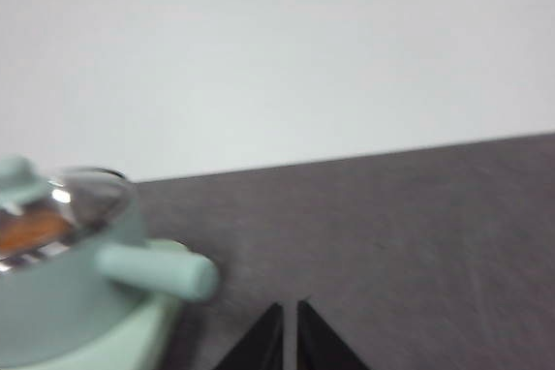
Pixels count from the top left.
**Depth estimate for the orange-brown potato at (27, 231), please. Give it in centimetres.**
approximately 32.6 centimetres

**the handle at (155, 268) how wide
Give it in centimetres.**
approximately 2.9 centimetres

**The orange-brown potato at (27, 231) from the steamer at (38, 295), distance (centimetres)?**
approximately 5.9 centimetres

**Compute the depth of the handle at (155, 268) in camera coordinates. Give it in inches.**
approximately 11.6 inches

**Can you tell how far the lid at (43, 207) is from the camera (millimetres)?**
approximately 333 millimetres

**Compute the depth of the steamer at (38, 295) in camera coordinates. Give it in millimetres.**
approximately 294 millimetres

